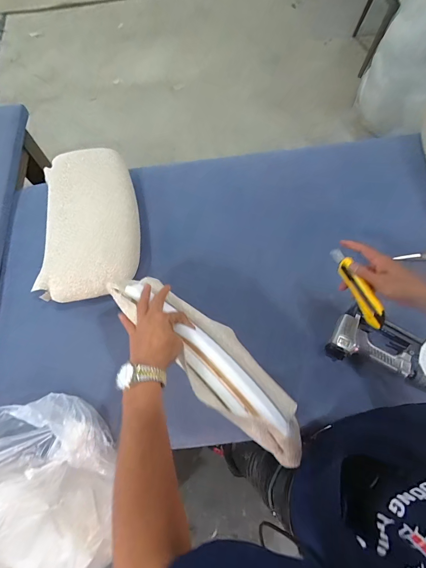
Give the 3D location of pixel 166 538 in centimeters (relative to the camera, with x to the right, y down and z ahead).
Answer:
(-4.2, 22.8, 25.5)

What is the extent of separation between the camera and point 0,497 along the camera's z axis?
29.05 inches

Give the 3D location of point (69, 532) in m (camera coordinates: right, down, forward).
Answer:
(-0.412, 0.714, 0.815)

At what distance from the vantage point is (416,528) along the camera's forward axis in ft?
0.574

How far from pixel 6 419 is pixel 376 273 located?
2.620 feet

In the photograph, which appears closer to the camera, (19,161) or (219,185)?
(219,185)

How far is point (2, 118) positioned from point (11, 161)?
0.166 meters

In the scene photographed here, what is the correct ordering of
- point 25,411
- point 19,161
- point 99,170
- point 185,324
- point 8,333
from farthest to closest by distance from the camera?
point 19,161 → point 99,170 → point 8,333 → point 25,411 → point 185,324

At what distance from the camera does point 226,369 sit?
462 millimetres

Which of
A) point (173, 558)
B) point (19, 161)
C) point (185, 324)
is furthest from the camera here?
point (19, 161)

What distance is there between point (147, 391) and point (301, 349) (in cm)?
41.2

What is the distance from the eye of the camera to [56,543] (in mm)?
820

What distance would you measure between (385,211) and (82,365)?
87.6 cm

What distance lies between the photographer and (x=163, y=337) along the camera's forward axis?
0.424 metres

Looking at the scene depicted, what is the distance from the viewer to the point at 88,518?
2.695ft

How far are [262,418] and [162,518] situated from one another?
0.200 meters

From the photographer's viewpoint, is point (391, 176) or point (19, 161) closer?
point (391, 176)

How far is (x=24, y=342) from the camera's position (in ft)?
2.290

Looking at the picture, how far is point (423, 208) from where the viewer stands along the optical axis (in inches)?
29.19

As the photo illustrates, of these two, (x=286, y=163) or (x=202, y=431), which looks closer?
(x=202, y=431)

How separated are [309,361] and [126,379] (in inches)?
17.07

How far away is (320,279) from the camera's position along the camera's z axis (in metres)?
0.741

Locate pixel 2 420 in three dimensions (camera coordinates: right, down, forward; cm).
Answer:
(-45.0, 29.1, 60.7)
